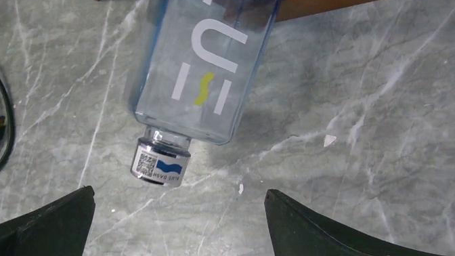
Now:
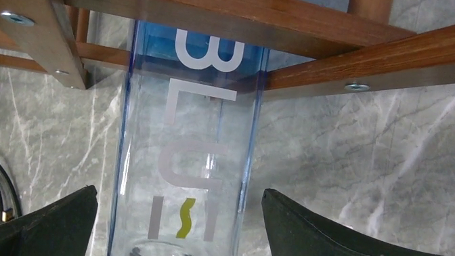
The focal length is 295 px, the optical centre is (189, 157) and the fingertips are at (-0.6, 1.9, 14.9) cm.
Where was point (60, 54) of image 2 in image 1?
out of view
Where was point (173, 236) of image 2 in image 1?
[191, 102]
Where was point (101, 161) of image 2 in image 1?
[109, 72]
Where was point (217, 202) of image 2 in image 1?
[230, 82]
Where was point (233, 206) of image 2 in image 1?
[242, 88]
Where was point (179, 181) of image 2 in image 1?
[203, 56]
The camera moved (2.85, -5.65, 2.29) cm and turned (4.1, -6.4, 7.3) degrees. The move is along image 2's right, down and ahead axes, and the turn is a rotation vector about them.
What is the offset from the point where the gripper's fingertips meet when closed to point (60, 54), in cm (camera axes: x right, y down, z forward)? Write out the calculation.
In image 1: out of view, so can't triangulate
Estimated depth ≈ 14.4 cm
Right of the camera = (x − centre x) × depth / focal length = (60 − 189) × 14.4 / 295 = -6.3 cm
Down from the camera = (y − centre y) × depth / focal length = (54 − 157) × 14.4 / 295 = -5.0 cm
From the fingertips = (right, down, depth) − fingertips = (-6.3, -5.0, 14.4) − (-0.6, 1.9, 14.9) = (-5.7, -6.9, -0.5) cm
Between the fingers? no
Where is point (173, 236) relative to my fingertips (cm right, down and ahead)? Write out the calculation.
In image 1: (191, 102)
Lens distortion: small
Without the rotation = (191, 102) rotated by (-4.1, 6.4, -7.3) degrees = (218, 121)
Shift in y = 121 − 236 = -115 px
Pixels from centre = 121 − 157 = -36 px
Depth = (focal length × move down − pixels from centre × move ahead) / shift = (295 × (-5.65) − (-36) × 2.29) / (-115) = (-1666.75 − (-82.44)) / (-115) = -1584.31 / (-115) = 13.8 cm
Right of the camera = (x − centre x) × depth / focal length = (173 − 189) × 13.8 / 295 = -0.7 cm
Down from the camera = (y − centre y) × depth / focal length = (236 − 157) × 13.8 / 295 = 3.7 cm
From the fingertips = (right, down, depth) − fingertips = (-0.7, 3.7, 13.8) − (-0.6, 1.9, 14.9) = (-0.1, 1.8, -1.1) cm
Between the fingers? yes
